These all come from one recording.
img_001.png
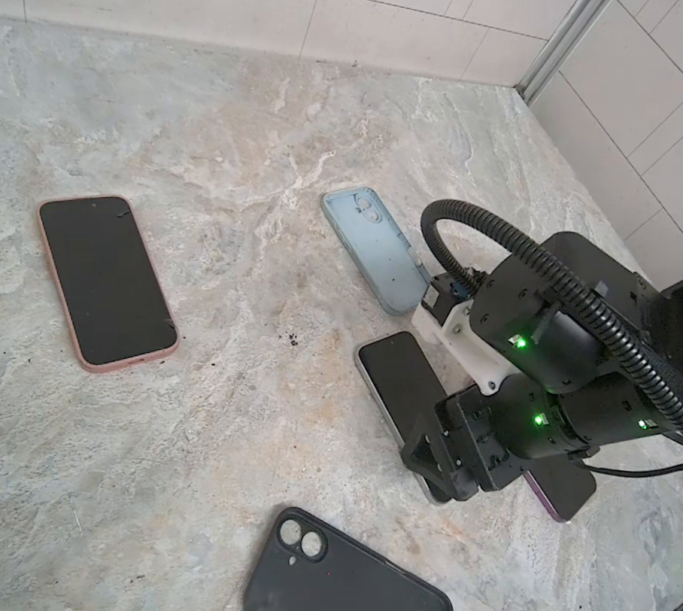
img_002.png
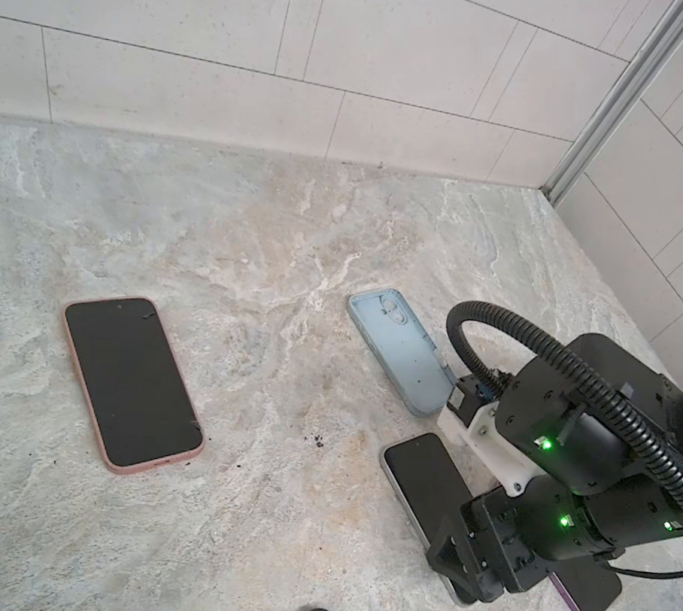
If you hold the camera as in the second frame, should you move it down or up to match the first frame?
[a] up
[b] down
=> b
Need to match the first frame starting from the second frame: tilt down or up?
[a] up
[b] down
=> b
